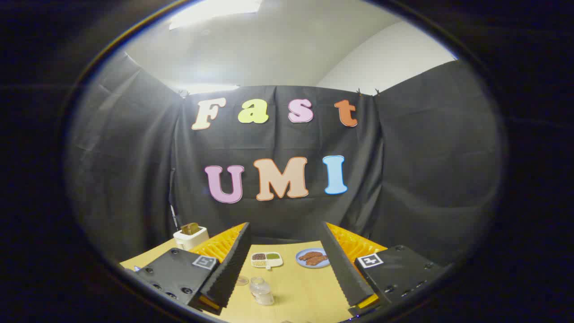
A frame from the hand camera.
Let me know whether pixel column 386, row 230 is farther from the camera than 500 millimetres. Yes
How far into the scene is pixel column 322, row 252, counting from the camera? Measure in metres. About 0.637 metres from the camera.
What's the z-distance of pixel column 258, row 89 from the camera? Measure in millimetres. Close to 1094 millimetres.
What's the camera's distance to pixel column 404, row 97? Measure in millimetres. Pixel column 404, row 97 sits about 776 millimetres away.
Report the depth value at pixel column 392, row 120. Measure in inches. The depth is 36.1 inches.
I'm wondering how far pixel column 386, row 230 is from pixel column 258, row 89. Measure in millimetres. It's about 1631 millimetres.
